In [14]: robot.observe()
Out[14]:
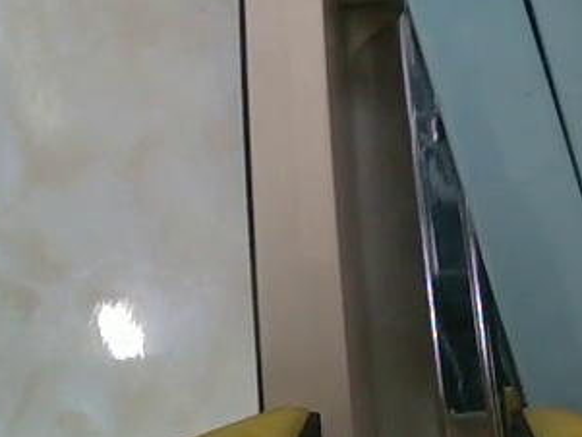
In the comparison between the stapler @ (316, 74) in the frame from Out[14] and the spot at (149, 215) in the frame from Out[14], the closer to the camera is the stapler @ (316, 74) in the frame from Out[14].
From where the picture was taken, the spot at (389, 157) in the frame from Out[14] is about 14.4 centimeters away.
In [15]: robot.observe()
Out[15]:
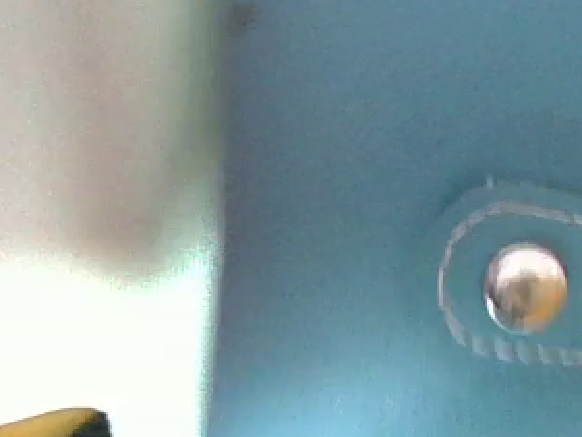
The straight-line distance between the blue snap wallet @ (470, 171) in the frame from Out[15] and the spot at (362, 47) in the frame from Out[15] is 2.1 centimeters.
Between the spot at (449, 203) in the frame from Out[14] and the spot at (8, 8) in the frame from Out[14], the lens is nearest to the spot at (449, 203) in the frame from Out[14].
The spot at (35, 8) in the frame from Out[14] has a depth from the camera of 16.8 centimeters.
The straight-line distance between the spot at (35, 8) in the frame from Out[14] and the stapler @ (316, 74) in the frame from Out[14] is 8.4 centimeters.
